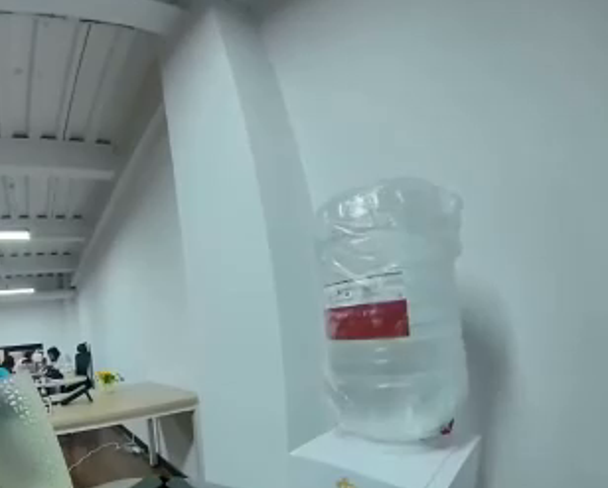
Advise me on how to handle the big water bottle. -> Support it firmly with both arms and keep it upright, since it could be heavy and its loose plastic wrap may slip.
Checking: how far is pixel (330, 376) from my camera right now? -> 0.58 m
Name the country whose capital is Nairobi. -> Kenya
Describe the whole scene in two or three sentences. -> A large clear water bottle with a red and white label, loosely wrapped in plastic, stands on a white dispenser against a pale wall. To the left, a light wooden table stands along the wall, with yellow flowers and a cluttered work area beyond it. Lit strip lights hang from a white beamed ceiling.
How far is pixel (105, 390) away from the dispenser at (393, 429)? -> 1.93 m
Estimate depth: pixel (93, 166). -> 2.37 m
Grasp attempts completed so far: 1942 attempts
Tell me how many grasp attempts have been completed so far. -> So far, 1942 grasp attempts have been completed.
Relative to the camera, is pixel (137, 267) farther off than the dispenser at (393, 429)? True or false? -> True
